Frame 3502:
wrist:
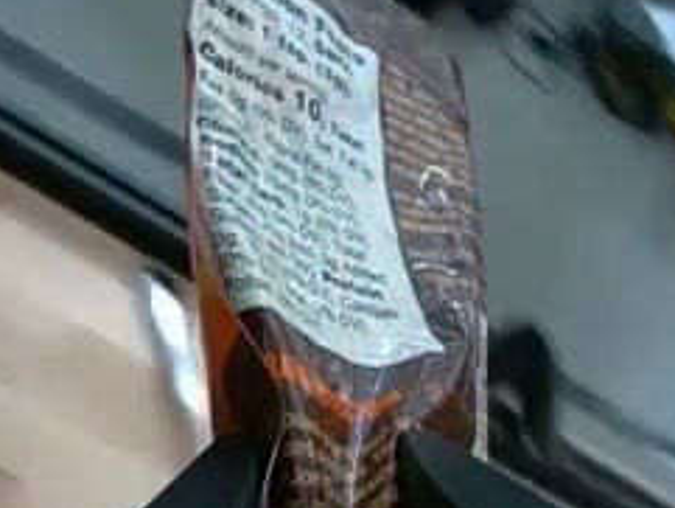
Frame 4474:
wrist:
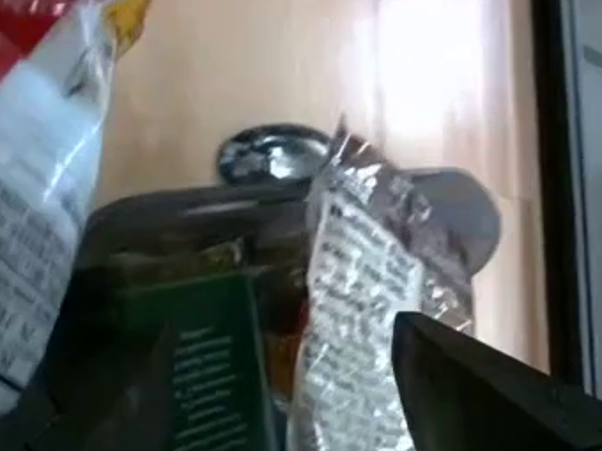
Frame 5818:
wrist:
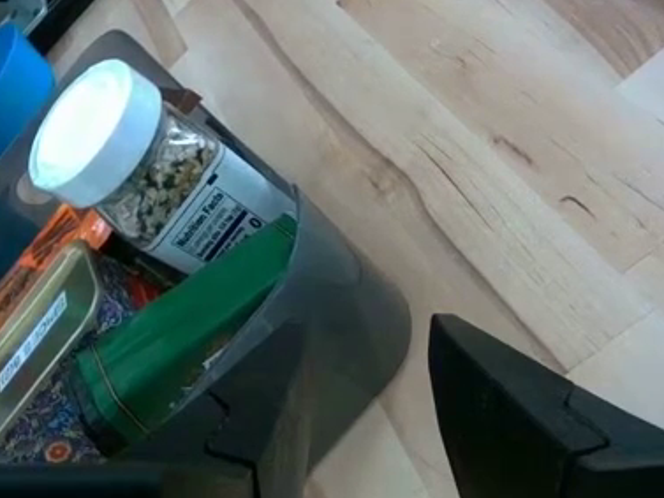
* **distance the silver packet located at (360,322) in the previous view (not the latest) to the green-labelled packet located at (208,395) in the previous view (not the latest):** 4.6 cm
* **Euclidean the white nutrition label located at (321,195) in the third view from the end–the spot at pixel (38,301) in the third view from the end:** 27.4 cm
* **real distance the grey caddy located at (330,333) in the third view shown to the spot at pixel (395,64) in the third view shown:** 15.5 cm
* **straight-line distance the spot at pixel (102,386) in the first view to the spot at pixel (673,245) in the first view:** 243.7 cm
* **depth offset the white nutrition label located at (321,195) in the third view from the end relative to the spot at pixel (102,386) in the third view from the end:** -23.5 cm
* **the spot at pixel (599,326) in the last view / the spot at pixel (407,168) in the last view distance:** 10.0 cm
